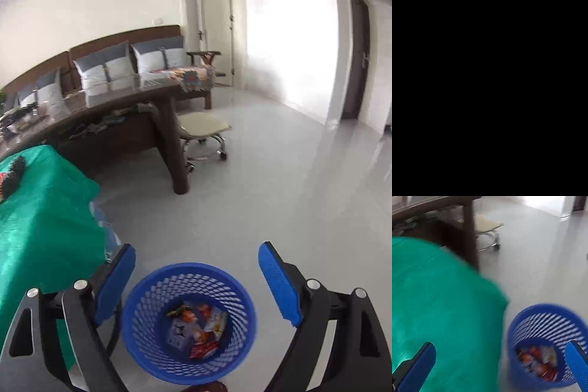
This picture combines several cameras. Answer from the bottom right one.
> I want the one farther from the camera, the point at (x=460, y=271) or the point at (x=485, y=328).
The point at (x=460, y=271).
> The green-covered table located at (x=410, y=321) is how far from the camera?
0.159 m.
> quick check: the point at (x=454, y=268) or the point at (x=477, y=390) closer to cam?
The point at (x=477, y=390).
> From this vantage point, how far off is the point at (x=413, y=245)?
0.286 m.
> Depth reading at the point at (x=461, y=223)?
0.781 m.
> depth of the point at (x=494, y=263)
1.021 m.
